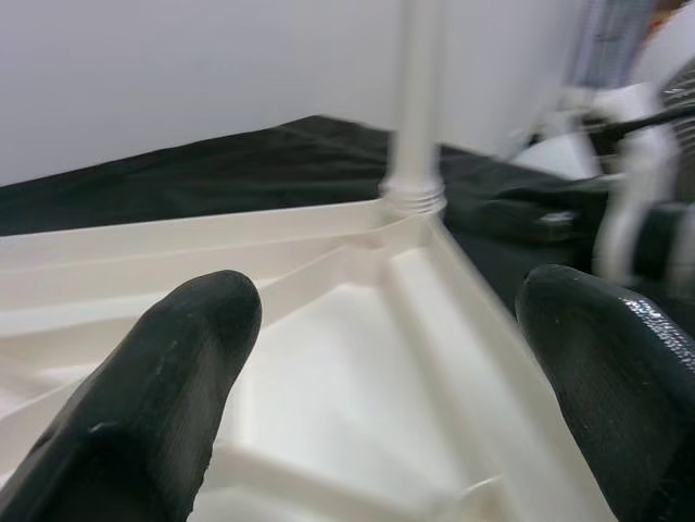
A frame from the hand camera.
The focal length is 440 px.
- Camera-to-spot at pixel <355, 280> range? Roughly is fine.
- 12 in
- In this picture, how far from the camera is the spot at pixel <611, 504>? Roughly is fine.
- 3 in
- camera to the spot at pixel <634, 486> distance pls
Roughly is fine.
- 3 in
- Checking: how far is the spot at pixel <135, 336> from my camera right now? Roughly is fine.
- 3 in
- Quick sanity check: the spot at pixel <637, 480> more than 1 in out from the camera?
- yes
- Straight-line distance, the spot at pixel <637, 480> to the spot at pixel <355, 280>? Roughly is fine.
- 9 in
